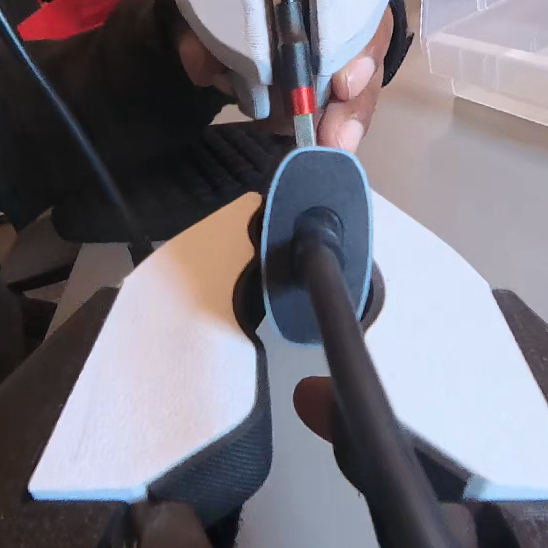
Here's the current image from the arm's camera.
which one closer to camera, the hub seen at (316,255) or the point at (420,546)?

The nearer one is the point at (420,546).

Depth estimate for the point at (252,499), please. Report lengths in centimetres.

That's 20.5 centimetres.

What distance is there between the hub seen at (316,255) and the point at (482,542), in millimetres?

About 41 millimetres.

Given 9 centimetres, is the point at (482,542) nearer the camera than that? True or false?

True

